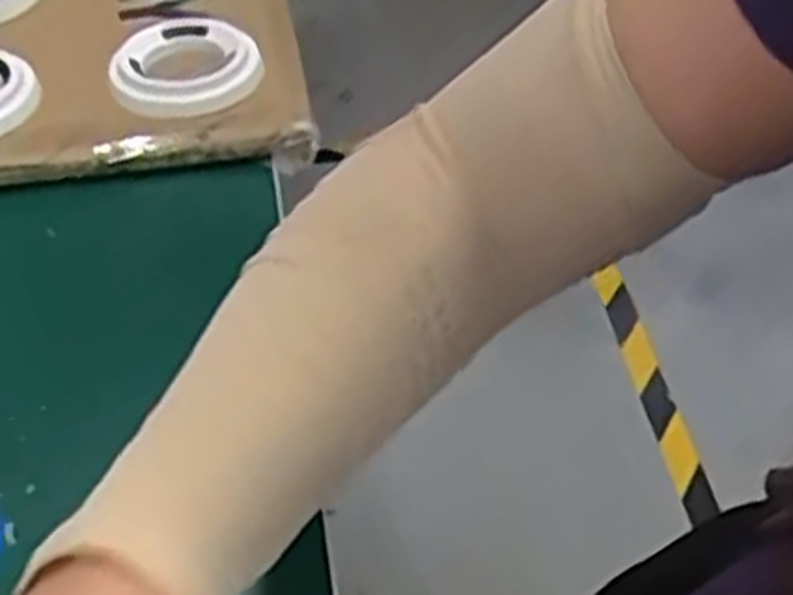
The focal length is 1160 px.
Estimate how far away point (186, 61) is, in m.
0.53
